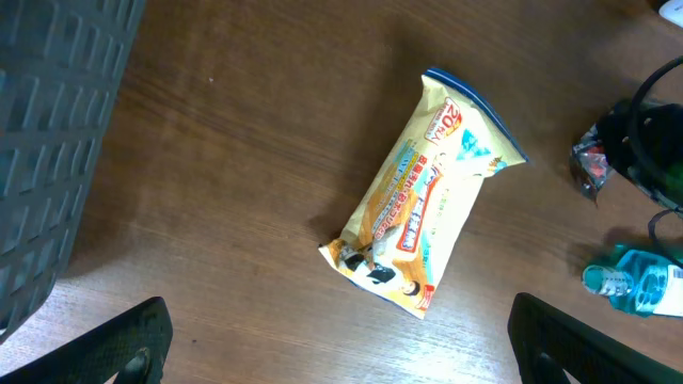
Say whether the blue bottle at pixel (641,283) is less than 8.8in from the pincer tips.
no
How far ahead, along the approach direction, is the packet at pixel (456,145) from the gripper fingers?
around 22.4cm
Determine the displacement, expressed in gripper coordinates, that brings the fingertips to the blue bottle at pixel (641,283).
right by 32.1cm, down by 17.7cm, forward by 21.7cm
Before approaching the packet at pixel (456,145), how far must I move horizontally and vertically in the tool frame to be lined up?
right by 10.1cm, down by 2.6cm
